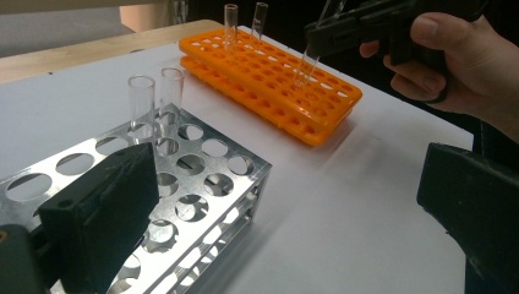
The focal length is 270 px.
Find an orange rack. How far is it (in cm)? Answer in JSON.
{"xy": [251, 75], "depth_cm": 33.5}
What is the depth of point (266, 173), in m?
0.188
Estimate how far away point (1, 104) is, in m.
0.276
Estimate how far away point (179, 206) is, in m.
0.150
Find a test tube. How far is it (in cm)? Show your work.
Position in the image: (141, 82)
Edge pixels: (130, 109), (153, 109)
Apparent size = 153 - 130 = 23 px
Physical size ≈ 1.4 cm
Depth = focal length * physical size / apparent size = 270 * 1.4 / 23 = 16.4 cm
